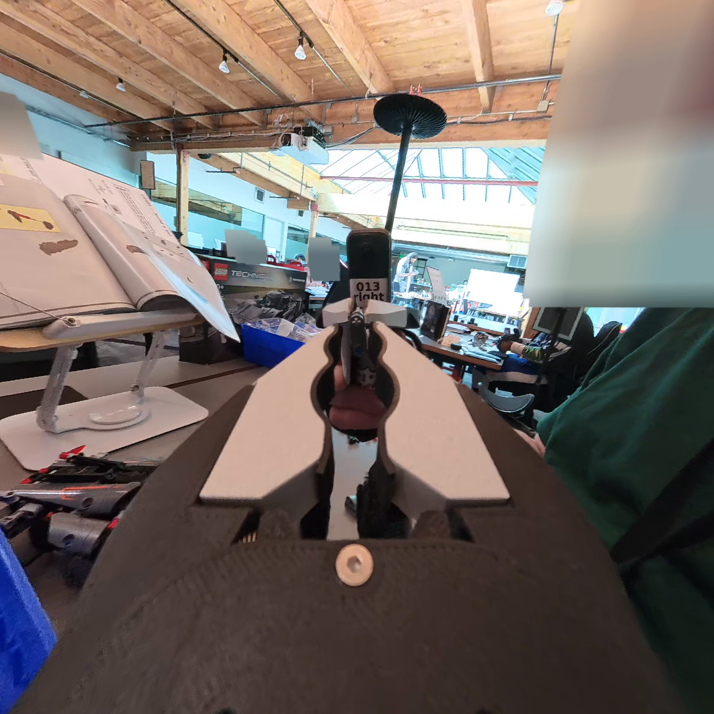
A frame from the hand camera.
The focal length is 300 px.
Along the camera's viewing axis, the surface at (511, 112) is 12 feet out.
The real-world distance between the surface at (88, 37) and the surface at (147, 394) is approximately 21 feet.
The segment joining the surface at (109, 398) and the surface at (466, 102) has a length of 16 feet.
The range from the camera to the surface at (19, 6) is 11 feet.
